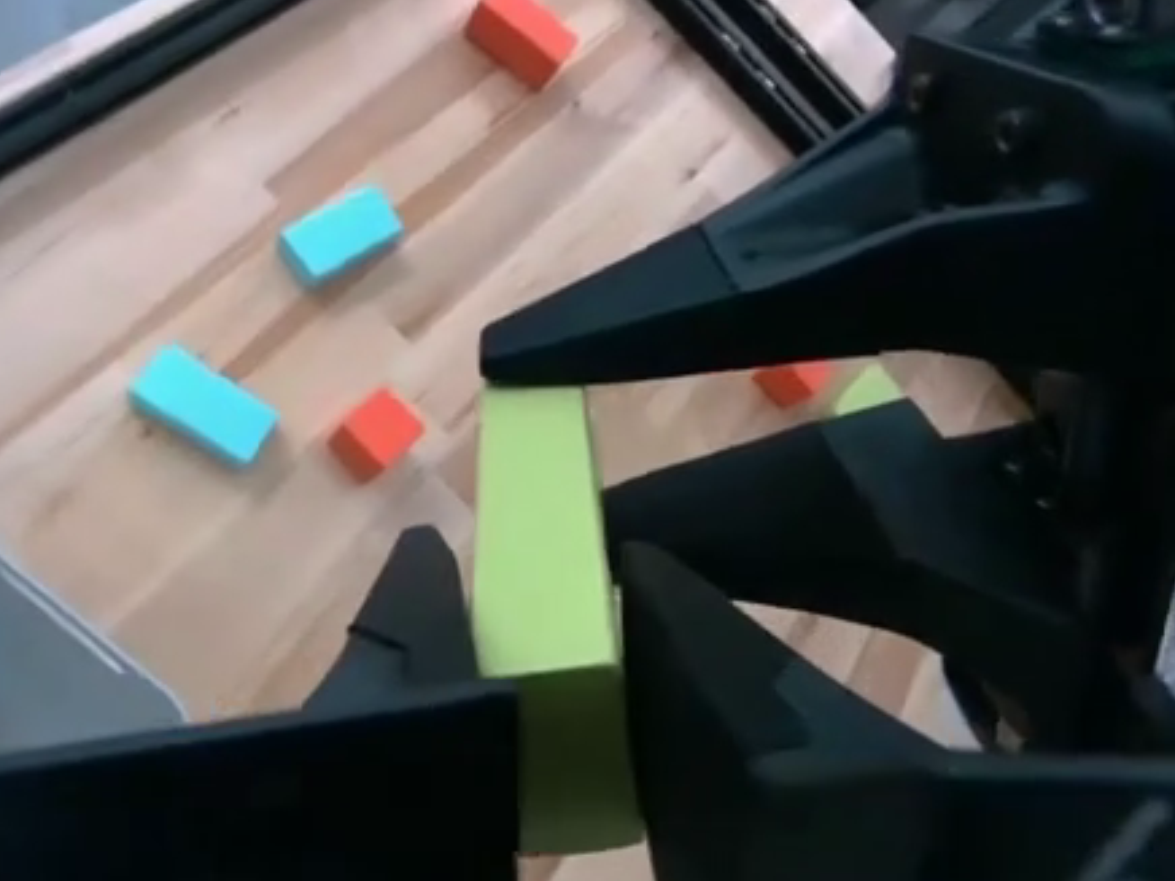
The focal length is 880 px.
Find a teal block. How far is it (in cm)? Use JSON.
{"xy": [184, 394], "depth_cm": 39.0}
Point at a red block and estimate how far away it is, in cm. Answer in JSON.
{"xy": [375, 435], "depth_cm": 40.6}
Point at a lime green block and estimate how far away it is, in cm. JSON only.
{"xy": [545, 618], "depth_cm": 9.0}
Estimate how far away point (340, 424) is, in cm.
40.2
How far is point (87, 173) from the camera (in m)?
0.41
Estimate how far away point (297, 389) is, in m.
0.43
